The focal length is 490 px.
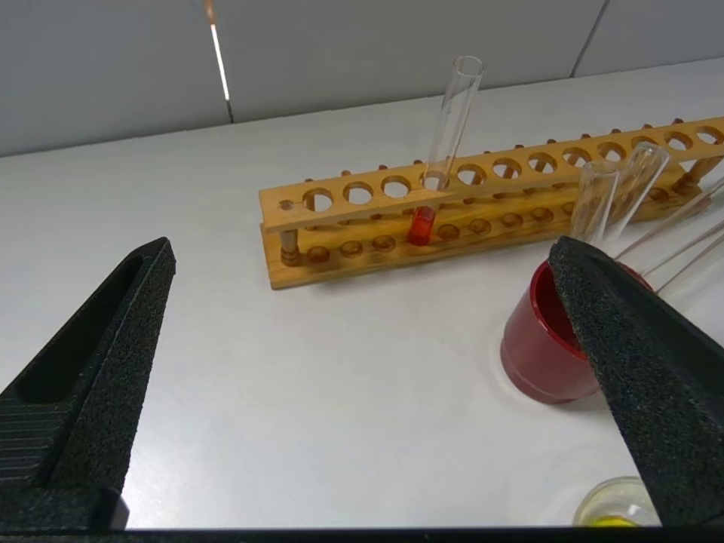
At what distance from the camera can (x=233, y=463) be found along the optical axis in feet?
1.08

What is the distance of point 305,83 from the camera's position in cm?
51.0

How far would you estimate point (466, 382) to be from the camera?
1.223 feet

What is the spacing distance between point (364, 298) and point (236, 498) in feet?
0.59

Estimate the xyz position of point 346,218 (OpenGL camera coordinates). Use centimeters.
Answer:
(-1.2, 3.8, -35.1)

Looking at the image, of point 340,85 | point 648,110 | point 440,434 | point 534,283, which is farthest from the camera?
point 648,110

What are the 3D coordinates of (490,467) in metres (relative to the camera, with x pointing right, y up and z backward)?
(0.087, -0.134, -0.340)

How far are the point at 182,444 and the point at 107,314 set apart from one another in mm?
282

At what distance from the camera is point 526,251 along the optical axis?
44.3cm

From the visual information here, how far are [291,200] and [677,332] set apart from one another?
11.25 inches

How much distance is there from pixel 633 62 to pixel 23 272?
690 mm

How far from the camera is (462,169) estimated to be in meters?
0.38

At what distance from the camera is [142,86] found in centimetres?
46.5

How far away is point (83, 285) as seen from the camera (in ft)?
1.32

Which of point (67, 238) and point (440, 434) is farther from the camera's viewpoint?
point (67, 238)

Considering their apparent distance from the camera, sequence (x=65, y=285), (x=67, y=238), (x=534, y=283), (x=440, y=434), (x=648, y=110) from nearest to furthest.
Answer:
(x=534, y=283), (x=440, y=434), (x=65, y=285), (x=67, y=238), (x=648, y=110)

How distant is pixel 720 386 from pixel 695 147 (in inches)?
15.68

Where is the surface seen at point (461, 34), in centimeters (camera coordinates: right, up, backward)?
(10.2, 24.5, -50.7)

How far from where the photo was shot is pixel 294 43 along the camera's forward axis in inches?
18.52

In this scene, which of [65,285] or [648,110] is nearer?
[65,285]

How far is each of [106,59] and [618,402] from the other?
19.51 inches

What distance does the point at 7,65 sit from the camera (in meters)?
0.41

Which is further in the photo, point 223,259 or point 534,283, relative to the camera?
point 223,259
